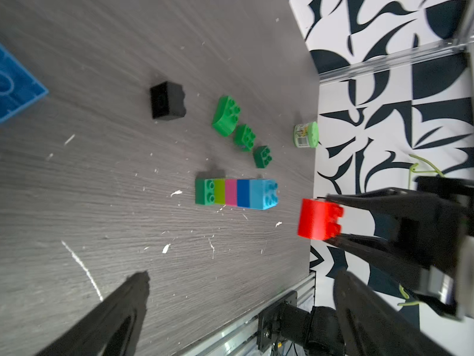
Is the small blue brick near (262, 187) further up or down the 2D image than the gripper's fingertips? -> up
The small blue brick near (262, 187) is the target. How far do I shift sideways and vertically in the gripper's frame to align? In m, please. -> 0.027 metres right; 0.029 metres down
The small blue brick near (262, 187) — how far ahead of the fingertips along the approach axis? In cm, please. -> 13.2 centimetres
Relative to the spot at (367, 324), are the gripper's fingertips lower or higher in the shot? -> higher
